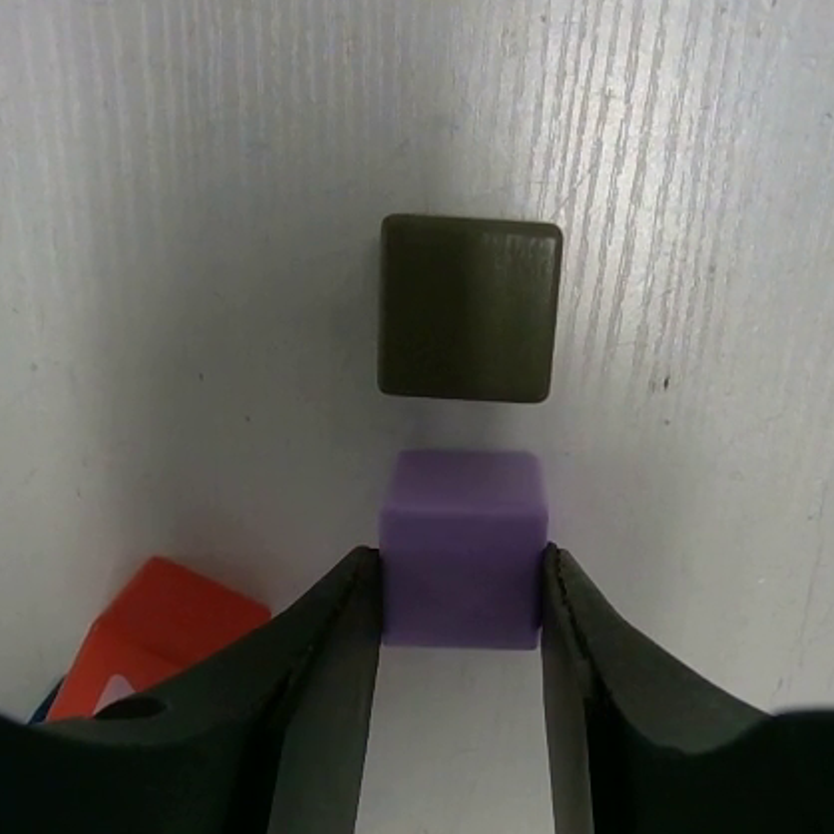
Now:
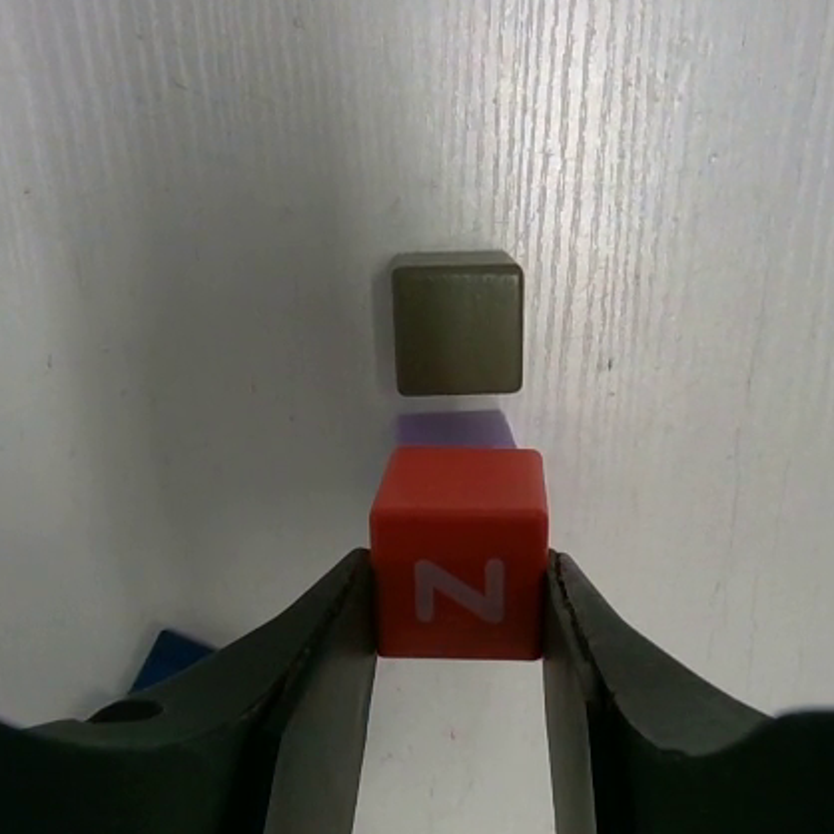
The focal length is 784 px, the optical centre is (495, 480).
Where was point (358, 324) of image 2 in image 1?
[341, 302]
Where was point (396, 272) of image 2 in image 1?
[389, 227]
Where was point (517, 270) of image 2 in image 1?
[555, 233]
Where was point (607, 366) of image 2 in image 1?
[663, 384]
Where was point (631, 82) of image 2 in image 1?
[726, 8]
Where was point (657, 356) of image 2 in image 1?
[729, 377]
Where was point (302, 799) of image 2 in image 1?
on the gripper
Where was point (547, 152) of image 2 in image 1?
[607, 93]
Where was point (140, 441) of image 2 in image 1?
[51, 432]
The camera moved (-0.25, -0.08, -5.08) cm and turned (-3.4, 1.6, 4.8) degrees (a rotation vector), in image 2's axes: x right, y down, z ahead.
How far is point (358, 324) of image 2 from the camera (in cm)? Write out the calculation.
Match in image 1: (341, 302)
Lens distortion: small
Without the rotation = (341, 302) rotated by (3.4, -1.6, -4.8) degrees = (299, 266)
Shift in x = 299 - 358 = -59 px
Pixels from centre = 299 - 495 = -196 px
Depth = (focal length × move right - pixels from centre × move ahead) / shift = (784 × (-0.25) - (-196) × (-5.08)) / (-59) = (-196 - 995.68) / (-59) = -1191.68 / (-59) = 20.2 cm
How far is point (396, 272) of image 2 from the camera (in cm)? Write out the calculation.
Match in image 1: (389, 227)
Lens distortion: small
Without the rotation = (389, 227) rotated by (3.4, -1.6, -4.8) degrees = (341, 184)
Shift in y = 184 - 272 = -88 px
Pixels from centre = 184 - 480 = -296 px
Depth = (focal length × move down - pixels from centre × move ahead) / shift = (784 × (-0.08) - (-296) × (-5.08)) / (-88) = (-62.72 - 1503.68) / (-88) = -1566.4 / (-88) = 17.8 cm
